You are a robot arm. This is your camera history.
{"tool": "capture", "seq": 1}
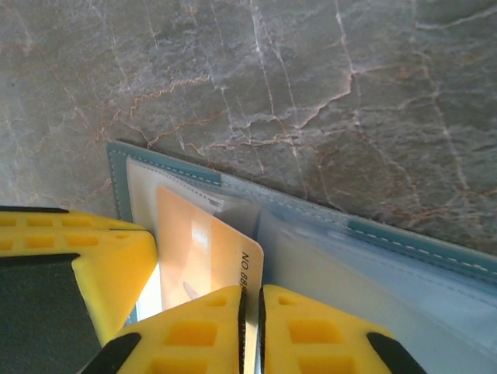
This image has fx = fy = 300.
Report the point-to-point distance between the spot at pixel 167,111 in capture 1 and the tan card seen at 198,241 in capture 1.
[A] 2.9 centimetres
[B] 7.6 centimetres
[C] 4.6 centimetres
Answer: [C]
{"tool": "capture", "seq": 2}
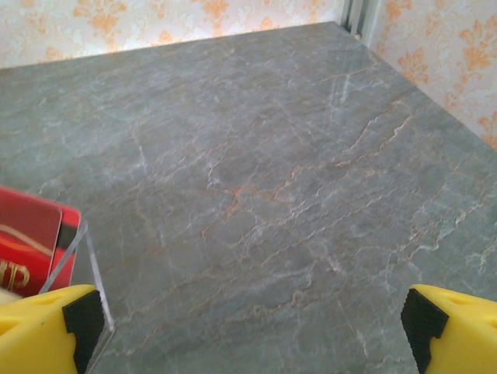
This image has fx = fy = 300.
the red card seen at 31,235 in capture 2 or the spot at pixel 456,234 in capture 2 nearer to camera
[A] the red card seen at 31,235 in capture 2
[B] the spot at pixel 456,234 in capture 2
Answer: [A]
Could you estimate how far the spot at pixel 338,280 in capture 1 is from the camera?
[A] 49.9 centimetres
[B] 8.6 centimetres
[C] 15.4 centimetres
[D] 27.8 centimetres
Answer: [B]
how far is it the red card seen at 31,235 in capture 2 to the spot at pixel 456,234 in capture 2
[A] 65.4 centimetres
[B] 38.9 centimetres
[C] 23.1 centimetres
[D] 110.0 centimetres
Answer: [C]
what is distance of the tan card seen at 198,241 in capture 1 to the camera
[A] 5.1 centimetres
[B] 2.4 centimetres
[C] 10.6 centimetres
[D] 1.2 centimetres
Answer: [C]
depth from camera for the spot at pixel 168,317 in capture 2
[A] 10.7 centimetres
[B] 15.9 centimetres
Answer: [B]
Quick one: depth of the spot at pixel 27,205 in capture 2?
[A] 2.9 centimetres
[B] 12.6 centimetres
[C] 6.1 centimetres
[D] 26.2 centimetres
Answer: [B]
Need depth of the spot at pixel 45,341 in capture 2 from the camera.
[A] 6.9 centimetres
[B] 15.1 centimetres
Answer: [A]
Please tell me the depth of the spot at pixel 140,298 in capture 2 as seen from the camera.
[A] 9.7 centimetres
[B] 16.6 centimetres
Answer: [B]
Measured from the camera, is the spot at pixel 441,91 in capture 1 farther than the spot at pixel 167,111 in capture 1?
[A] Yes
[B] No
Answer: [B]
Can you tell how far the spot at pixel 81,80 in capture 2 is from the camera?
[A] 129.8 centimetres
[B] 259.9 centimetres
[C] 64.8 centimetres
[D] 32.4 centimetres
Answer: [D]
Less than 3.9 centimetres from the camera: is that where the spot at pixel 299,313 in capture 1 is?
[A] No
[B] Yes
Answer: [A]
